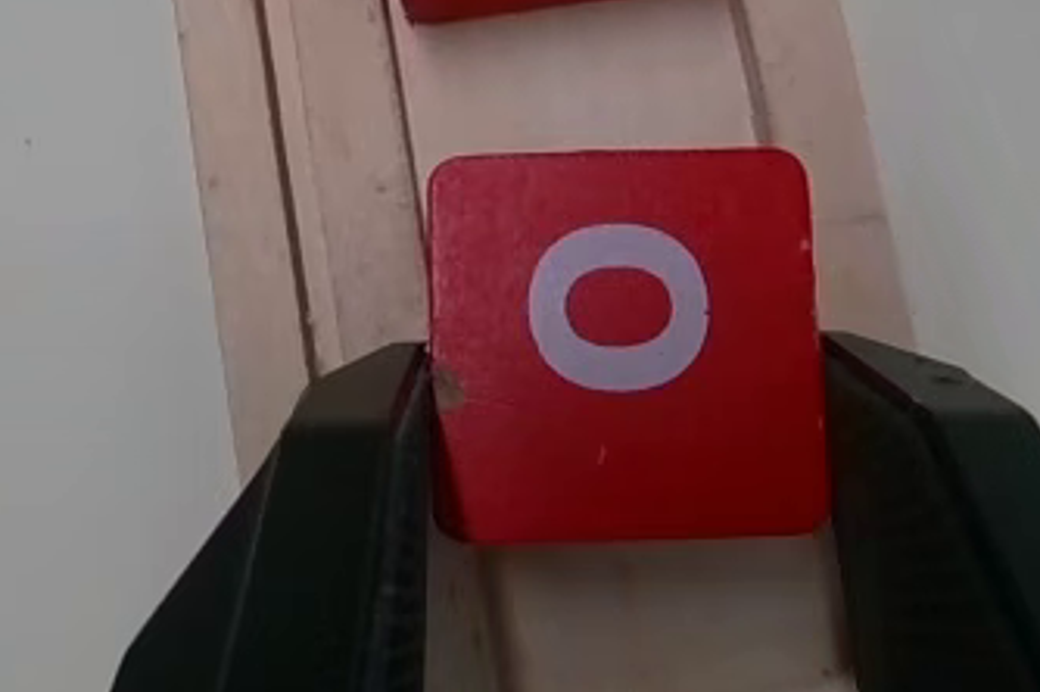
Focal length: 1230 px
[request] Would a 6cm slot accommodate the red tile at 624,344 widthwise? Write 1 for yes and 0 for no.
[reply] 1
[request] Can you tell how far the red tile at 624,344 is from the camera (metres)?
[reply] 0.093m
